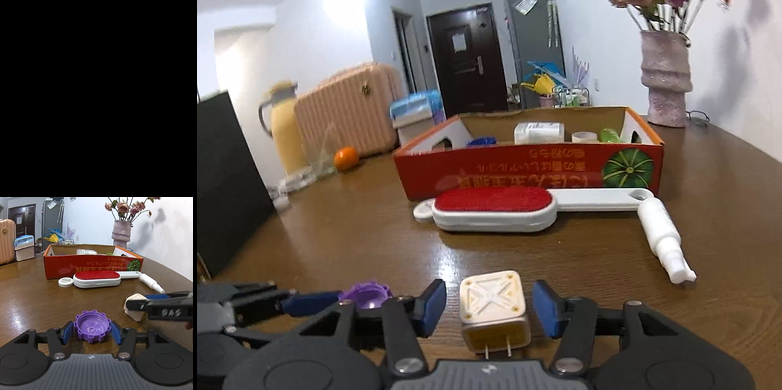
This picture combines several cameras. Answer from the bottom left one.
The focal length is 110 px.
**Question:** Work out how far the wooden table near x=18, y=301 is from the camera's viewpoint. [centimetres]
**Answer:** 20.3 centimetres.

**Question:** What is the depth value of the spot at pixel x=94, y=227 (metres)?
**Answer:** 1.328 metres.

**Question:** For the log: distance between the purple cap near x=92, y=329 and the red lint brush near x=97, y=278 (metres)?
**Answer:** 0.147 metres.

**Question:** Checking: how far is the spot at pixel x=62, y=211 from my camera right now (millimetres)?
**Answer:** 2270 millimetres.

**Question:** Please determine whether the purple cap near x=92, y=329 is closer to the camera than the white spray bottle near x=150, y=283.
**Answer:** Yes.

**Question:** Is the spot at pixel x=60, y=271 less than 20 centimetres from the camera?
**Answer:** No.

